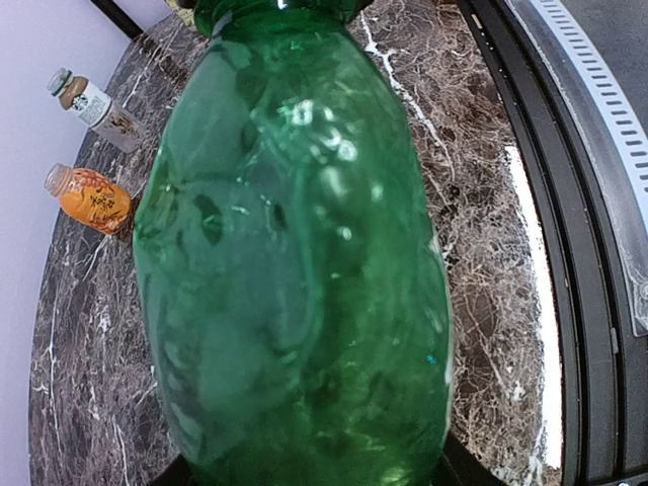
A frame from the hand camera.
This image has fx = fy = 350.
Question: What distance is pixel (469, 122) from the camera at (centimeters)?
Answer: 26.5 cm

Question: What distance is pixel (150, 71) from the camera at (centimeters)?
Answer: 55.8 cm

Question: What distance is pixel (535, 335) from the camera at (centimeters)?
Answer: 19.5 cm

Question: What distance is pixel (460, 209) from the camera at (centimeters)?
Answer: 24.6 cm

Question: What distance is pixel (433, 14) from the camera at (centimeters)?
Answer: 32.5 cm

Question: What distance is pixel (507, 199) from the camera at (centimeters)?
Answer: 23.2 cm

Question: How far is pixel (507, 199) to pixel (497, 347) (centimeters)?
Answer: 10.9 cm

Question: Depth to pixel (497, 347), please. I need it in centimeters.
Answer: 20.3 cm

